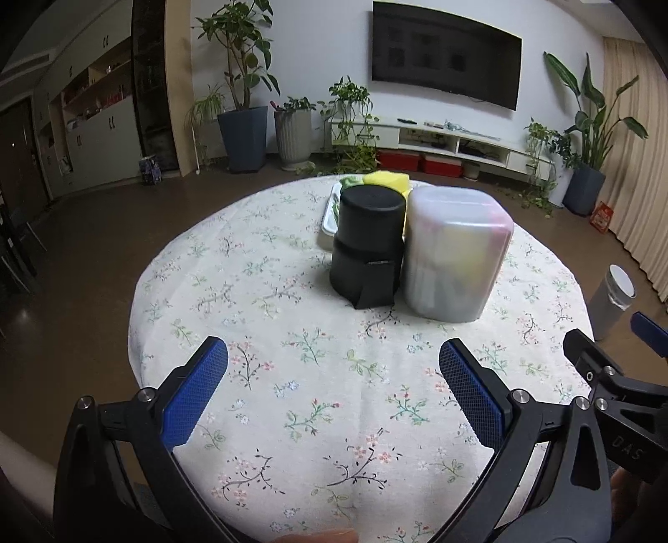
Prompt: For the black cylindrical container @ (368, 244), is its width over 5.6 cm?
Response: yes

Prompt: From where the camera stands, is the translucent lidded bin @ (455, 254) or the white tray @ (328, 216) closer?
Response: translucent lidded bin

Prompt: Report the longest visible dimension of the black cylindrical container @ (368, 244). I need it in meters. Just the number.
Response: 0.136

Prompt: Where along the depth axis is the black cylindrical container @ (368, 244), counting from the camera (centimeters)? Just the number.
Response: 25.2

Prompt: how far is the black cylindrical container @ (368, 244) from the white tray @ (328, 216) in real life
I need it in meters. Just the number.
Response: 0.142

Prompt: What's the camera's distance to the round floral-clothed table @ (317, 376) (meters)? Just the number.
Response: 0.220

